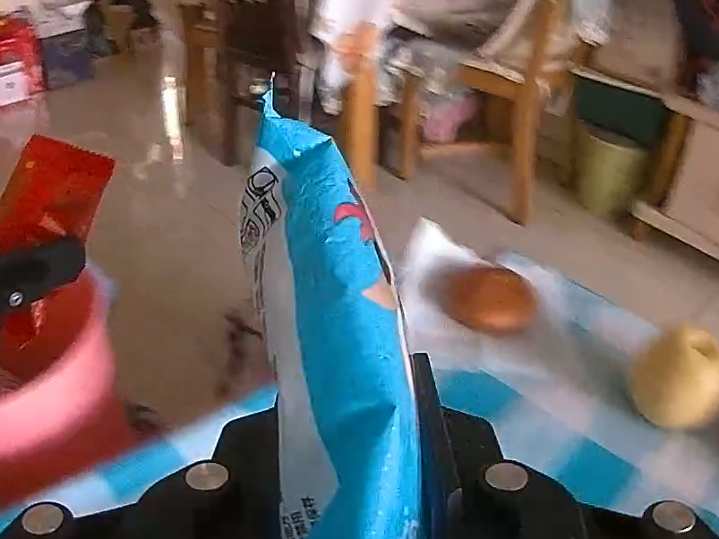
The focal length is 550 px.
In pixel coordinates, is x of the red wrapper minus x of the tall blue snack packet at (338, 348) negative or positive?
negative
In standard image coordinates, where y grows downward, which of the tall blue snack packet at (338, 348) or the red wrapper has the larger y value?
the tall blue snack packet
Which direction, right or left in the image, do you nudge the red wrapper to move it nearer the tall blue snack packet at (338, 348)?
right
If the robot shifts sideways to the camera's right, does it go toward or away from the pink bin at (35, 411)?
away from
